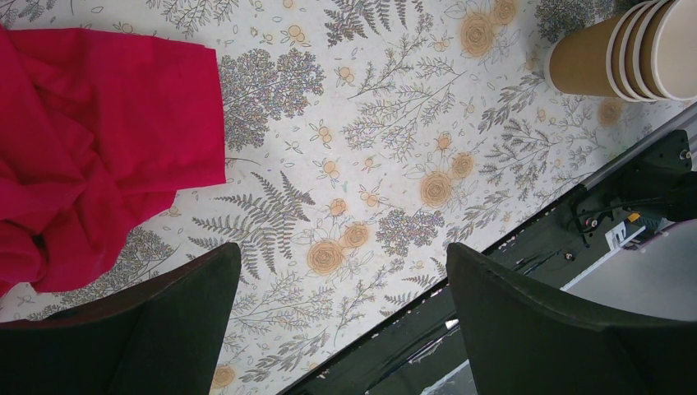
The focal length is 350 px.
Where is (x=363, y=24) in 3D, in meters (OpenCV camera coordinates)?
(0.013, -0.172, 0.343)

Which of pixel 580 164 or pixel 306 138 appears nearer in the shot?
pixel 306 138

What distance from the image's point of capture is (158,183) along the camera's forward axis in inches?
12.36

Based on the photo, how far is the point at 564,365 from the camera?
69mm

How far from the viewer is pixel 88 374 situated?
0.062 metres

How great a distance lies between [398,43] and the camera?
14.04 inches

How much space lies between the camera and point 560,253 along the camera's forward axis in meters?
0.479

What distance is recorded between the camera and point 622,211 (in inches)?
19.22

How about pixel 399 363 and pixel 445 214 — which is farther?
pixel 399 363

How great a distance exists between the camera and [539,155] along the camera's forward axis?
43.6 centimetres

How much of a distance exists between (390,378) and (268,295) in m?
0.199

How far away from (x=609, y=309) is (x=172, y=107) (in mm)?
327

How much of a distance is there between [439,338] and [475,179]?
0.209 metres

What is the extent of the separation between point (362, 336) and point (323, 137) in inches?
9.53

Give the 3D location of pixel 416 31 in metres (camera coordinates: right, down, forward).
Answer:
(0.067, -0.173, 0.359)

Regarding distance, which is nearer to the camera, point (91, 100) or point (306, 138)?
point (91, 100)

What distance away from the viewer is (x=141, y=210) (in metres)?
0.317
